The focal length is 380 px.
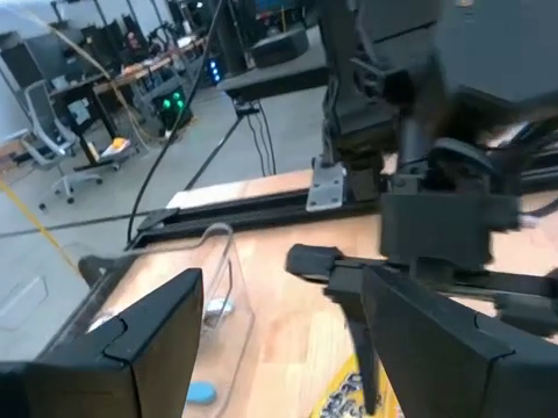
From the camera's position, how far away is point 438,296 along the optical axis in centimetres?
8.4

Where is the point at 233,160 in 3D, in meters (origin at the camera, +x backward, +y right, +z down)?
(-3.266, -0.406, -0.419)

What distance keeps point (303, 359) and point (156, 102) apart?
4.683m

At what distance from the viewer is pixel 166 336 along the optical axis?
0.236 feet

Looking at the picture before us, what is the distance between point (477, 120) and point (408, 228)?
5.6 centimetres

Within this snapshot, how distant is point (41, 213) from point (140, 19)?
2.934 metres

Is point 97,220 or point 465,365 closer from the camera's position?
point 465,365

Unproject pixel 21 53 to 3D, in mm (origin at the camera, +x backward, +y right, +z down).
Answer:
(-3820, -2785, -1684)

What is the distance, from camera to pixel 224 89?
0.929 meters

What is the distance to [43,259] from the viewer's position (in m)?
2.645

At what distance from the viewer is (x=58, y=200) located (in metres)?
3.686

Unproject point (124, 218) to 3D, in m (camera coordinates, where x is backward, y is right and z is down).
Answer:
(-2.881, -1.221, 0.078)

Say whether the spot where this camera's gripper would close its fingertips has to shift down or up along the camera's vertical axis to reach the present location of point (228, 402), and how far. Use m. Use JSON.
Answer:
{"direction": "down", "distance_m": 0.151}

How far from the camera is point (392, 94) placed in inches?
9.24

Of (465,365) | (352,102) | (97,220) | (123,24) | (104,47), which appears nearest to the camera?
(465,365)

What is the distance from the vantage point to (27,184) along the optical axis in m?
4.474

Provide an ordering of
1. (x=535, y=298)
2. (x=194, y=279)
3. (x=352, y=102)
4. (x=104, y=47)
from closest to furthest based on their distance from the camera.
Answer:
1. (x=194, y=279)
2. (x=535, y=298)
3. (x=352, y=102)
4. (x=104, y=47)

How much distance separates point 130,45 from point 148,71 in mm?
633

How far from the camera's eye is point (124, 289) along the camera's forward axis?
518 millimetres

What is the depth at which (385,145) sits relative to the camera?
1.579ft

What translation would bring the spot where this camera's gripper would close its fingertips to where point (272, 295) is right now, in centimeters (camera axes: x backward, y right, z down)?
(-32.1, -0.8, 7.9)

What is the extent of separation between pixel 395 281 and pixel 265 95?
86.9 cm

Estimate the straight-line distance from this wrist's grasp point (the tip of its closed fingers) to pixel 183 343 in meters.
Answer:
0.036

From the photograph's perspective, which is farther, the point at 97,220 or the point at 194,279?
the point at 97,220

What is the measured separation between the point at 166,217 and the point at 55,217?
3.273 metres

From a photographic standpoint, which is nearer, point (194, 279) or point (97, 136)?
point (194, 279)

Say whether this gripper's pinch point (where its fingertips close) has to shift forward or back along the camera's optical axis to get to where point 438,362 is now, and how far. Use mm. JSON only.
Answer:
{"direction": "back", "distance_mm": 38}
